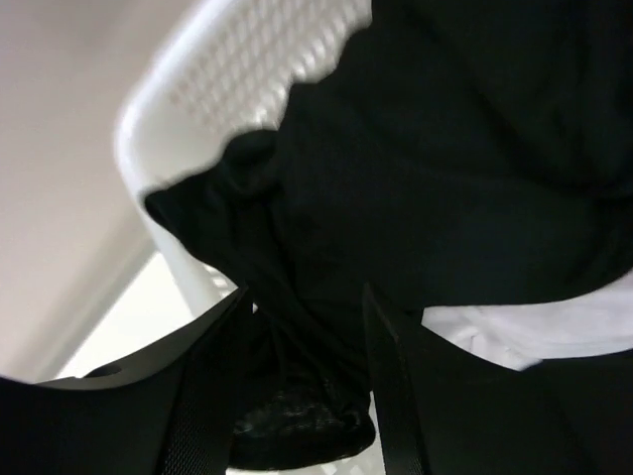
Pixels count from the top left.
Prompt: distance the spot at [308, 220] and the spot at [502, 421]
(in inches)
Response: Just about 6.5 in.

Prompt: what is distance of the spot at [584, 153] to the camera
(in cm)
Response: Approximately 14.4 cm.

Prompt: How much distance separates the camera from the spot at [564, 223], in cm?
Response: The spot at [564, 223] sits about 15.2 cm away.

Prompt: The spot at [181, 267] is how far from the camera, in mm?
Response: Its depth is about 218 mm.

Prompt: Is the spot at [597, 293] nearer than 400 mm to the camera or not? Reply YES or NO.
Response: YES

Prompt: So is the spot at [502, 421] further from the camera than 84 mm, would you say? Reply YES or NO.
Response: NO

